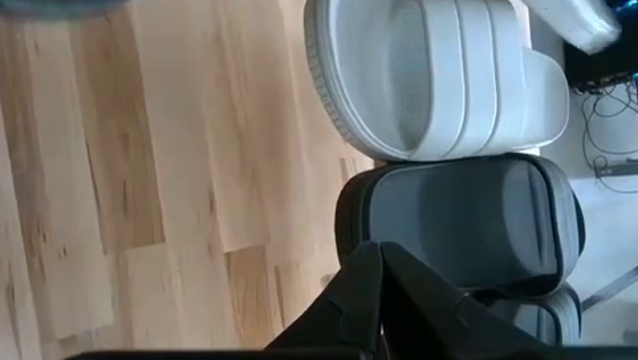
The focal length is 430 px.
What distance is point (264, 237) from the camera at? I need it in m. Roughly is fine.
~0.39 meters

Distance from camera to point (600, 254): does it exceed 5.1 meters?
No

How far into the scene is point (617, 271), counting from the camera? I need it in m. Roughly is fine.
~2.73 meters

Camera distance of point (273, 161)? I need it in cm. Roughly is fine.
~40 centimeters

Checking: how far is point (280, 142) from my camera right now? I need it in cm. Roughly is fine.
~41 centimeters

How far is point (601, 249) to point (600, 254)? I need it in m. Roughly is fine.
~0.04 meters

